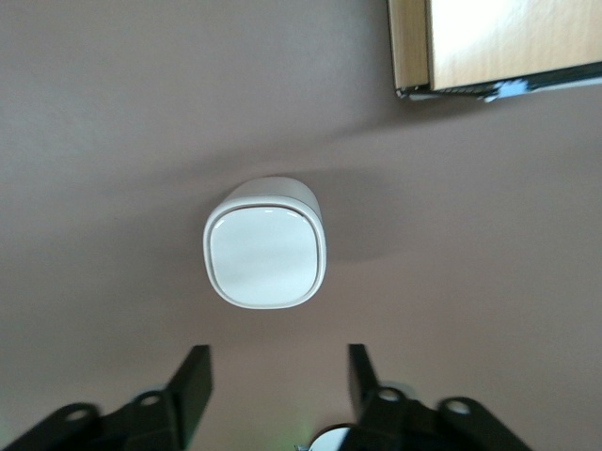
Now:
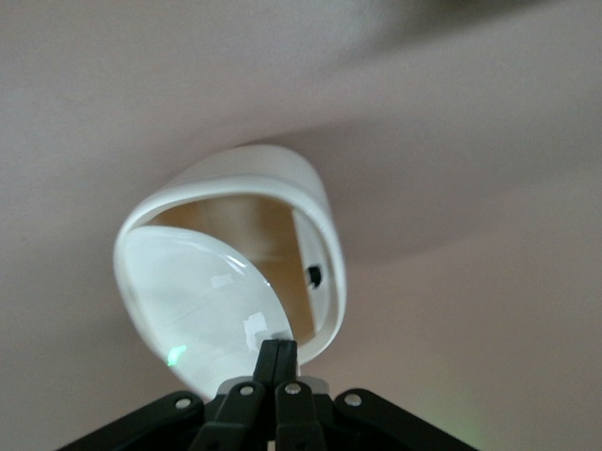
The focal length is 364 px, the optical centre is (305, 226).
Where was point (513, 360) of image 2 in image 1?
[435, 342]
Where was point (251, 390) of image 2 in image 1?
on the gripper
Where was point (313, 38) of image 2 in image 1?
[322, 119]
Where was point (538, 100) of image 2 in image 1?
[453, 170]
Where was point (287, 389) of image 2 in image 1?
on the gripper
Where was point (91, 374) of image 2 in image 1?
[137, 321]
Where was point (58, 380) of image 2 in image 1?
[112, 323]
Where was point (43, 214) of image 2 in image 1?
[133, 204]
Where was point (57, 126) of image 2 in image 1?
[157, 150]
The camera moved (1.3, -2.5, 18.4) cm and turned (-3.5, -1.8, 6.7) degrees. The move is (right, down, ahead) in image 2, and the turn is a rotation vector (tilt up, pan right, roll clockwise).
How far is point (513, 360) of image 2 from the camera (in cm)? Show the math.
In image 1: (435, 342)
Lens distortion: small
Corrected for the turn = (435, 342) rotated by (3.5, 1.8, -6.7) degrees = (457, 303)
Shift in y = 303 - 360 = -57 px
Pixels from centre = 303 - 226 = 77 px
Depth = (focal length · move down - pixels from centre · move ahead) / shift = (364 · (-2.5) - 77 · 18.4) / (-57) = (-910 - 1416.8) / (-57) = -2326.8 / (-57) = 40.8 cm
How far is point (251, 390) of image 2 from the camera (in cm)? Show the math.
In image 1: it moves with the camera, so can't triangulate
Depth ≈ 10.8 cm
